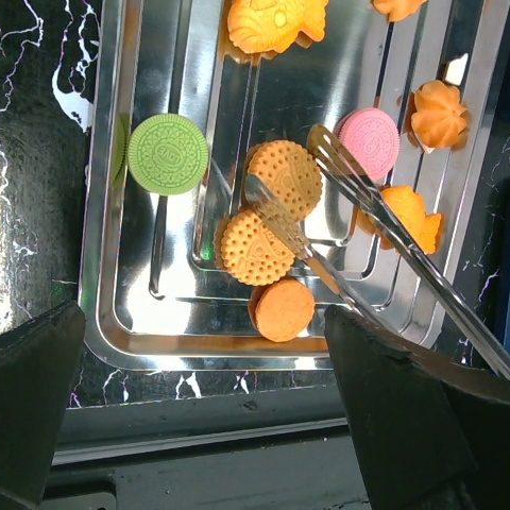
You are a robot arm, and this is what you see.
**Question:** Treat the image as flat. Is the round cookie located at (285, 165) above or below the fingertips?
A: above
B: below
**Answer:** A: above

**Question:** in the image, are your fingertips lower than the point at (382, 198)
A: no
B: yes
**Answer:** B: yes

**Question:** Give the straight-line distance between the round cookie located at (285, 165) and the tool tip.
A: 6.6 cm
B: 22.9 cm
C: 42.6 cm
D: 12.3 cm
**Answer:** D: 12.3 cm

